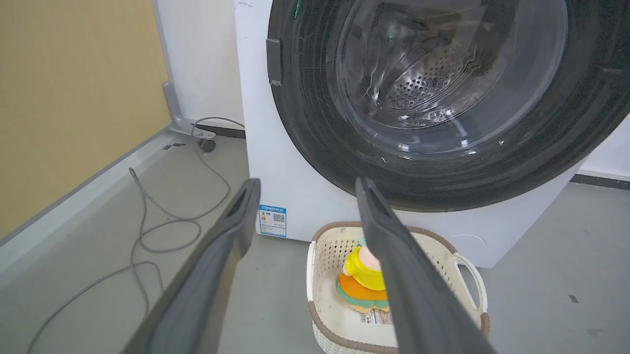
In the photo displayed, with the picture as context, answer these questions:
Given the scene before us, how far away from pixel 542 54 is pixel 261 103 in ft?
1.419

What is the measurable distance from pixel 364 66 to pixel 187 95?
0.911 meters

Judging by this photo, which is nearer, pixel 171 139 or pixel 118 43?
pixel 118 43

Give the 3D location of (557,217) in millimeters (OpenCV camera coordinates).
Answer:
(851, 159, 795)

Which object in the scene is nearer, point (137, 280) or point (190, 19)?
point (137, 280)

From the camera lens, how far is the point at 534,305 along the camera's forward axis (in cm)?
54.6

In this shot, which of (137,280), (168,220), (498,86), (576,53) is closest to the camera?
(576,53)

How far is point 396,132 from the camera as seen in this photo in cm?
45.1

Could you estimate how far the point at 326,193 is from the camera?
52.0 centimetres

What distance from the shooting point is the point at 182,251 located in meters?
0.630

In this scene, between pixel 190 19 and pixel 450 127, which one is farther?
pixel 190 19

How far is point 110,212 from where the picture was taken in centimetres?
72.9

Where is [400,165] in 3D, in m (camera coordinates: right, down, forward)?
(0.159, -0.010, 0.437)

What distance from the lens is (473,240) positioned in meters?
0.536

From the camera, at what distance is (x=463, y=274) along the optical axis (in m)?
0.609

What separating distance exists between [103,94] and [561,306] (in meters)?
1.384

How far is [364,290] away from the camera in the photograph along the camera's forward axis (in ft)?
1.628

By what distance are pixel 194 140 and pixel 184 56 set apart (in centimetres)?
35.0

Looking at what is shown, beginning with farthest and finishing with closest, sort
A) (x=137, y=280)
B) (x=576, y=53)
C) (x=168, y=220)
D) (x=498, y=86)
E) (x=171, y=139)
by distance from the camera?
(x=171, y=139) → (x=168, y=220) → (x=137, y=280) → (x=498, y=86) → (x=576, y=53)

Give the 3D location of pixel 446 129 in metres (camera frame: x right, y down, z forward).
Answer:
(0.245, -0.078, 0.439)

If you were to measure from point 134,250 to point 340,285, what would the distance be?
0.543 meters

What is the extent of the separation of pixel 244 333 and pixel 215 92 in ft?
2.931

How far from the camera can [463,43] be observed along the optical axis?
365 mm
